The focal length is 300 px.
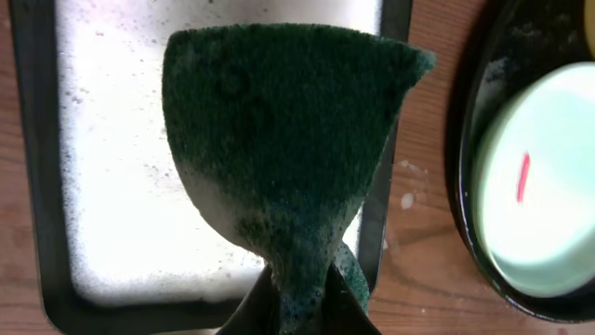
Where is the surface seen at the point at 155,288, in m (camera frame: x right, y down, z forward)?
(-0.088, 0.073, 0.183)

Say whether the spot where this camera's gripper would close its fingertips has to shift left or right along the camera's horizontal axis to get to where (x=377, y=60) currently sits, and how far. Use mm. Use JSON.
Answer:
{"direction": "right", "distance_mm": 18}

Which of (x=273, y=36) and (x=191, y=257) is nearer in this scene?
(x=273, y=36)

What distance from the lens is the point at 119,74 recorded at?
0.518ft

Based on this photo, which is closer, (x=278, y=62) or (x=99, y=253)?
(x=278, y=62)

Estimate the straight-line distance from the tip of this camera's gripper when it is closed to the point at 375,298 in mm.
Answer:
186

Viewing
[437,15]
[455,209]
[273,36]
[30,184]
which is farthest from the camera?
[455,209]

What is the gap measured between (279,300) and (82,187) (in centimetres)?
15.1

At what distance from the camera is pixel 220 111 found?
0.070 metres

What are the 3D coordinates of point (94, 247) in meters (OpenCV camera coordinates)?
(-0.118, 0.045, 0.172)

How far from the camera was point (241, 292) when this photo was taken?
7.89 inches

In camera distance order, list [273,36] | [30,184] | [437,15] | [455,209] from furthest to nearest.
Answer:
[455,209] > [437,15] > [30,184] > [273,36]

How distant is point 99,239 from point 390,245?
7.97 inches

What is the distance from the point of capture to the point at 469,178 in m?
0.234

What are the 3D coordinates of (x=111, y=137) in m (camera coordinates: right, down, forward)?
(-0.103, -0.017, 0.163)

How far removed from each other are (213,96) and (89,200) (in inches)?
5.66

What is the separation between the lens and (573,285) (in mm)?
286

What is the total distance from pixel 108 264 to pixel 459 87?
0.267 metres

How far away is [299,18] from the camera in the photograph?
17.4cm

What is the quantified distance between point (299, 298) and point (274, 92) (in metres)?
0.049

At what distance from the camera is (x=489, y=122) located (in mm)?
234

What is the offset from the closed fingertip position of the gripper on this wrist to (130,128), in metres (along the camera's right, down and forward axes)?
(-0.091, -0.055, 0.068)

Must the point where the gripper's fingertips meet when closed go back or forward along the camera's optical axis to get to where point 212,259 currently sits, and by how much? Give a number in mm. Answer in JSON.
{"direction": "forward", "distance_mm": 95}

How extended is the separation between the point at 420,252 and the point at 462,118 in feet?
0.374

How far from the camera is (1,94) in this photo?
0.160m

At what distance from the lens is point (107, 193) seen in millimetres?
168

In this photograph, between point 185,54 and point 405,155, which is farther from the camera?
point 405,155
